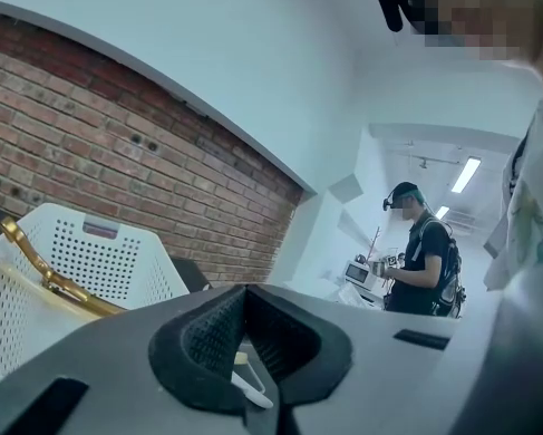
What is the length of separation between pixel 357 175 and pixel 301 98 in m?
0.669

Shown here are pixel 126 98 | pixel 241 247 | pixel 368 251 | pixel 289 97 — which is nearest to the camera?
pixel 126 98

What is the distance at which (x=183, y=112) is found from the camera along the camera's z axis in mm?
567

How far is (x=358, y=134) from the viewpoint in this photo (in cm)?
114.6

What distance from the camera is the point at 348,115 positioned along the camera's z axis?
122.5 centimetres

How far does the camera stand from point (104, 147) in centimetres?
39.4

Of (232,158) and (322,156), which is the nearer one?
(232,158)

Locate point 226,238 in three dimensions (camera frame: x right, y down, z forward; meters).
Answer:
(-0.250, 0.120, 0.927)

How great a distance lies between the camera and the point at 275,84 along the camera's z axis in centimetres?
71.3

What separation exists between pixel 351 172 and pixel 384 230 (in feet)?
12.081

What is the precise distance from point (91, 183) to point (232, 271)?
879mm

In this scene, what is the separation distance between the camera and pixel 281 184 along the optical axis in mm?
1138

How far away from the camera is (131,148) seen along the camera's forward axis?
0.468 meters

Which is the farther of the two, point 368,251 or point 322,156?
point 368,251

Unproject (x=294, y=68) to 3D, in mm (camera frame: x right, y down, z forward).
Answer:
(168, -859, 773)

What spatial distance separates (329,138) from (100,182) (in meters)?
1.415

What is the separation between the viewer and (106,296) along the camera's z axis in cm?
27.3

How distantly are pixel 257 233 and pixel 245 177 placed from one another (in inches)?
14.90

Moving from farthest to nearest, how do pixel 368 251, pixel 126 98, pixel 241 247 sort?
pixel 368 251 → pixel 241 247 → pixel 126 98

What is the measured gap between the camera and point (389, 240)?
396.9 centimetres

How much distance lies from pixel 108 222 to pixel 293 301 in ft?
1.304

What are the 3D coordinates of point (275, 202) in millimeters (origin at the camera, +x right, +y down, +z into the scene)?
(32, -102, 1147)
